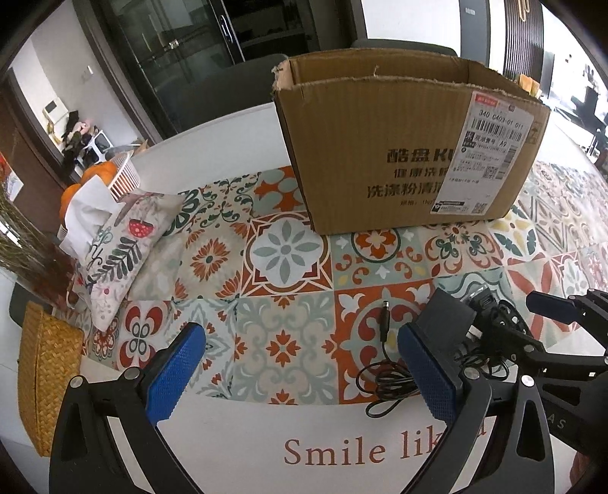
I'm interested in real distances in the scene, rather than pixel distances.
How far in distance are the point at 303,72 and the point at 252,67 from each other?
0.399 metres

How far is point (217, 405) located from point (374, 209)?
22.8 centimetres

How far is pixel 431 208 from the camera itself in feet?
0.628

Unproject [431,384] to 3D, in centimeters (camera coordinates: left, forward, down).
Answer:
(-5.1, 7.1, 4.9)

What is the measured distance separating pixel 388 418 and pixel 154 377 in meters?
0.166

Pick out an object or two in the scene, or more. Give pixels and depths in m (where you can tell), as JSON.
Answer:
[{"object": "open cardboard box", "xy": [399, 144], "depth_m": 0.139}, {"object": "floral tissue pouch", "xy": [125, 247], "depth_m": 0.245}, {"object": "adapter", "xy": [445, 319], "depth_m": 0.146}, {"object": "woven straw basket", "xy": [46, 376]}]

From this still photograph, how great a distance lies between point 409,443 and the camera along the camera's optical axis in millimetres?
126

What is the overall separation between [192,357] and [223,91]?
65.6cm

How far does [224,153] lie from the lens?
381 mm

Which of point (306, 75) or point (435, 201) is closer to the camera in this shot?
point (435, 201)

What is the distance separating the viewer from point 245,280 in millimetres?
233

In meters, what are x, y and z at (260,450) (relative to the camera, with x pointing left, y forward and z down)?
(0.035, 0.145, 0.162)

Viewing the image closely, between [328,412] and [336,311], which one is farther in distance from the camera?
[336,311]

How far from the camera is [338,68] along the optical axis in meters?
0.195

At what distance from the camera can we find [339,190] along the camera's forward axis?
7.11 inches

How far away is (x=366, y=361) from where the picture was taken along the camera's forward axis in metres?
0.171

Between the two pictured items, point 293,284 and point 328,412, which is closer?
point 328,412

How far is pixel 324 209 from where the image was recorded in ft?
0.657
